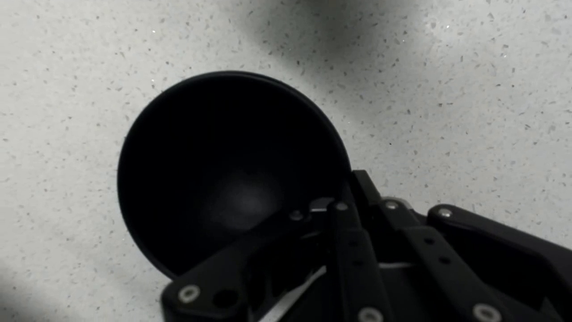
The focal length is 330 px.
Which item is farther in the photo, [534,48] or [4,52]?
[4,52]

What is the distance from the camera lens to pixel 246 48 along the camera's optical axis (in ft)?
0.70

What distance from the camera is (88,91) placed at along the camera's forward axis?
8.93 inches

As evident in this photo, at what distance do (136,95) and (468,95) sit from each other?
22.0cm

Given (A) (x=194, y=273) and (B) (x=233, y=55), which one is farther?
(B) (x=233, y=55)

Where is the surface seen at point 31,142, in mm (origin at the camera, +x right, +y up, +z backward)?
(-185, 14, -236)

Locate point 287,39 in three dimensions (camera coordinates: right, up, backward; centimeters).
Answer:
(0.0, 7.9, -21.1)

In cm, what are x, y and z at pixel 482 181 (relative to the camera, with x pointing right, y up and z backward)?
(13.0, -1.3, -21.9)

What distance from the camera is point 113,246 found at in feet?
0.81

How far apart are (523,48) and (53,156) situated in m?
0.32

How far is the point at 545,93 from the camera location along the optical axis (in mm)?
205

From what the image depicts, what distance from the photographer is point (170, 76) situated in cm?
22.1

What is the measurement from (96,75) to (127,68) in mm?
22

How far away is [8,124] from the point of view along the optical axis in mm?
235

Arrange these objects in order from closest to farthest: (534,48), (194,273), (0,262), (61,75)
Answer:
(194,273) < (534,48) < (61,75) < (0,262)

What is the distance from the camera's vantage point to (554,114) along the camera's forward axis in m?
0.21

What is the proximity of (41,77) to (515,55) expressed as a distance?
312 millimetres

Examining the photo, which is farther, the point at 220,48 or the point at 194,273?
the point at 220,48

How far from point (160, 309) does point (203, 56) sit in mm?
175

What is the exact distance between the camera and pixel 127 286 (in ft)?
0.83

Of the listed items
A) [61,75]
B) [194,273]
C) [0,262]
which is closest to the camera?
[194,273]

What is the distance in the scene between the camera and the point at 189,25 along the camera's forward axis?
0.704 ft

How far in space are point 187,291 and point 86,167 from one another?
194 mm
